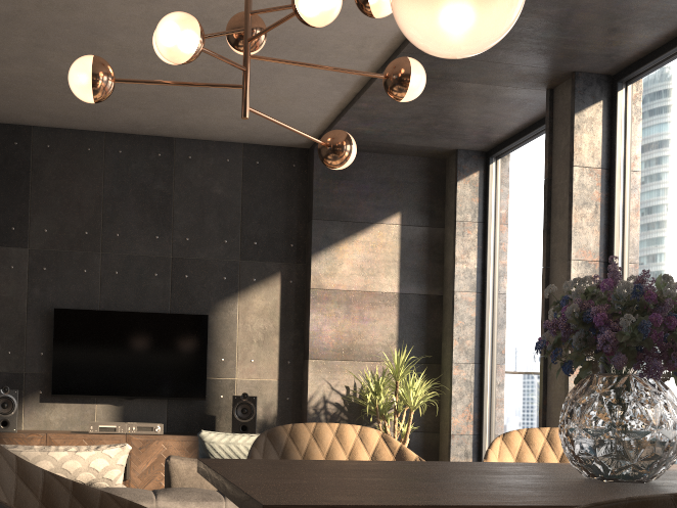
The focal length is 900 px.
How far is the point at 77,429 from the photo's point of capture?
7.23 m

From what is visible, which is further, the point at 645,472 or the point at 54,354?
the point at 54,354

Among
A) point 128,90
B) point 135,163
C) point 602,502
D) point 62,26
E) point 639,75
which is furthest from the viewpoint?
point 135,163

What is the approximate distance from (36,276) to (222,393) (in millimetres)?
1816

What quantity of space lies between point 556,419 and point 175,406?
126 inches

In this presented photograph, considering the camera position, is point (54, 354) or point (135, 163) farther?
point (135, 163)

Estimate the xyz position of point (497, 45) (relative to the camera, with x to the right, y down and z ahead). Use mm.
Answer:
(934, -1218, 5643)

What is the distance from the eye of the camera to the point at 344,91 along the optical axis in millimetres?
6618

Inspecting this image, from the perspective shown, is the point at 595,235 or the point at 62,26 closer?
the point at 62,26

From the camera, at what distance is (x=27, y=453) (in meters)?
2.73

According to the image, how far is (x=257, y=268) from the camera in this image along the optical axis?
25.7 ft

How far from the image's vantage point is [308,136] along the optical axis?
4.31m

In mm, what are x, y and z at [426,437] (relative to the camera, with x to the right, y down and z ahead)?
(774, 1599, 7796)

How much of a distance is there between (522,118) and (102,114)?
3.22 m

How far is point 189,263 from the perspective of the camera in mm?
7673

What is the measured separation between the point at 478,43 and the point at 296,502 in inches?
34.8

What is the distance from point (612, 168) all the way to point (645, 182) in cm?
35

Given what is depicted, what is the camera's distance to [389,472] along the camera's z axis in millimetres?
1644

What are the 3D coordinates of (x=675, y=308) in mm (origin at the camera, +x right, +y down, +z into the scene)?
(597, 99, 1646)

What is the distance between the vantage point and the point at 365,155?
315 inches

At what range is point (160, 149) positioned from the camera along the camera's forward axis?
7747 millimetres

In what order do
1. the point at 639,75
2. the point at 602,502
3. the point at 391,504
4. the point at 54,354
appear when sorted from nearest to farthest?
1. the point at 602,502
2. the point at 391,504
3. the point at 639,75
4. the point at 54,354

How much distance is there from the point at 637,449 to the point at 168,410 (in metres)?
6.28
